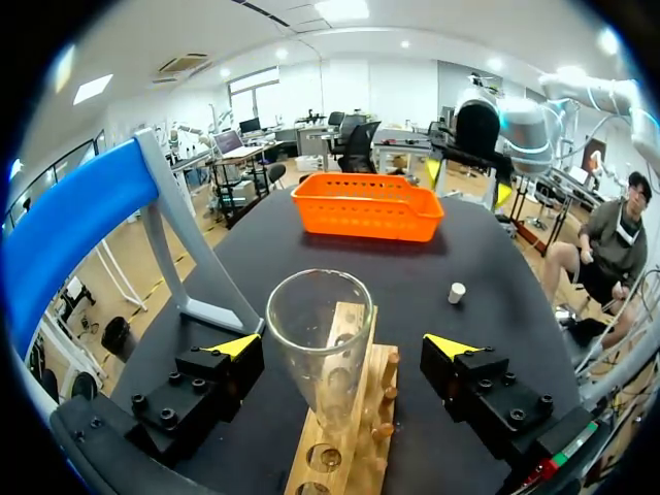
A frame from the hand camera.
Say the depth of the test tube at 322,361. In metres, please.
approx. 0.07 m
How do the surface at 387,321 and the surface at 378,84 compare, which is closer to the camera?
the surface at 387,321
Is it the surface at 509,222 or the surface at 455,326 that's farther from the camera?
the surface at 509,222
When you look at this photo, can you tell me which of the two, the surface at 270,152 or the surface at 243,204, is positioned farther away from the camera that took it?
the surface at 270,152
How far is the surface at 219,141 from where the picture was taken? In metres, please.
approx. 1.58 m
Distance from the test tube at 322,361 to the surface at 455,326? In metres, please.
approx. 0.26 m
